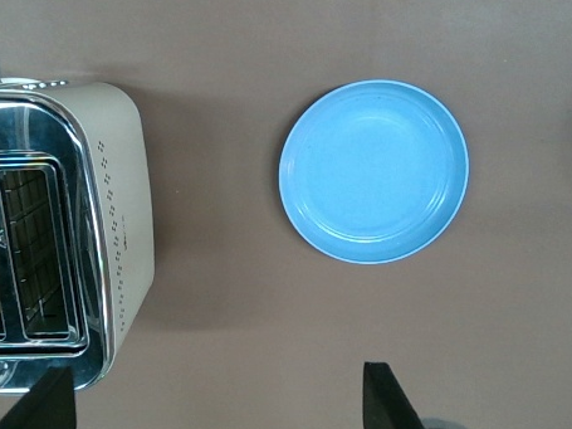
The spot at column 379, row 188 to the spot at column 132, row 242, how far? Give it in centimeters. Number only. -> 26.6
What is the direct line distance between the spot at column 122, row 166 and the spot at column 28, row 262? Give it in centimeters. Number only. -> 11.0
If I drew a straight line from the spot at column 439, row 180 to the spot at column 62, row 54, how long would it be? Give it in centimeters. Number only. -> 42.2
